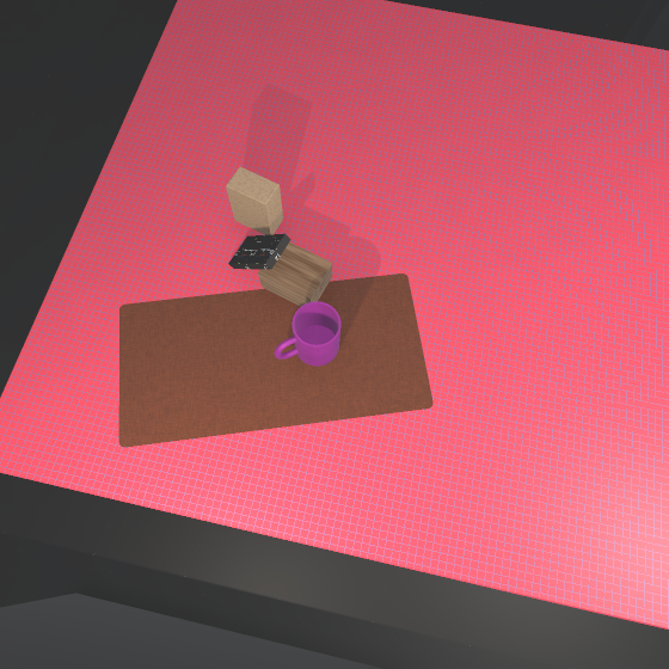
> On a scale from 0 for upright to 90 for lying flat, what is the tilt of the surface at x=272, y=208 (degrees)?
0 deg.
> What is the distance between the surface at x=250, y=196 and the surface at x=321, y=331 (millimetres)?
243 millimeters.
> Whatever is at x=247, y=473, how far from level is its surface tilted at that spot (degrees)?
0 deg.
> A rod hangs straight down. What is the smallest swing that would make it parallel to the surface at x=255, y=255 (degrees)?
48 deg.
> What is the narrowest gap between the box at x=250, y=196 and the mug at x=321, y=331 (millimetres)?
178 millimeters.
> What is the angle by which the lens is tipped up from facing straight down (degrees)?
21 deg.
